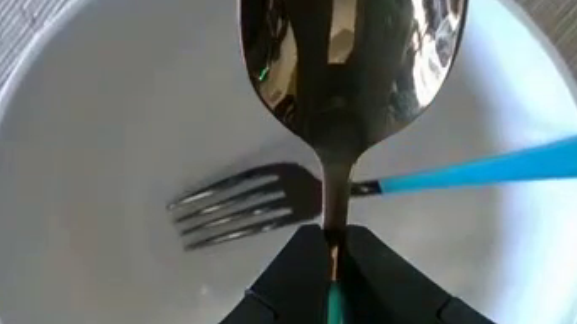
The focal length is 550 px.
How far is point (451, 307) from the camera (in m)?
0.072
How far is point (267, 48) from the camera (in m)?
0.096
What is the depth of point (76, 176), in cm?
18.0
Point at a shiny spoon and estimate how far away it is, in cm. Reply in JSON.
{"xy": [351, 9], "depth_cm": 9.4}
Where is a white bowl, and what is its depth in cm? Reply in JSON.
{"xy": [130, 118], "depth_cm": 18.2}
